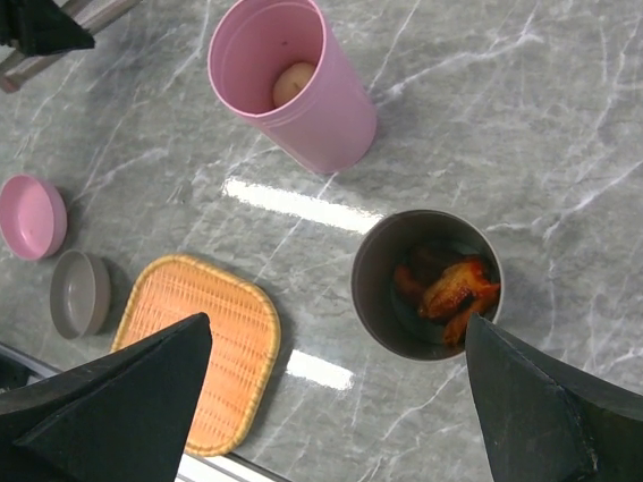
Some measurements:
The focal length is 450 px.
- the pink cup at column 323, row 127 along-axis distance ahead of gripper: 26.3 centimetres.
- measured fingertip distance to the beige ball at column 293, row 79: 36.0 centimetres.
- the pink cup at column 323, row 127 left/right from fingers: Left: 2.1 centimetres.
